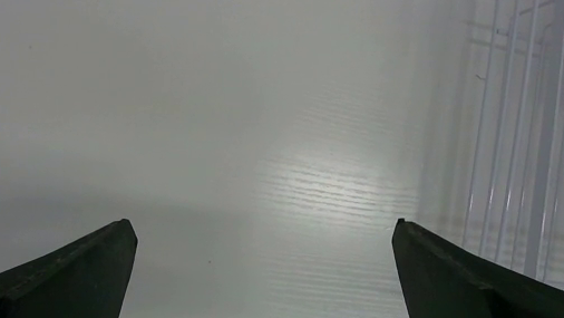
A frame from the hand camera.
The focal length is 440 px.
required lateral move for the dish rack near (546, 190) = Right.
the dish rack approach depth from the gripper tips = 5.8 inches.
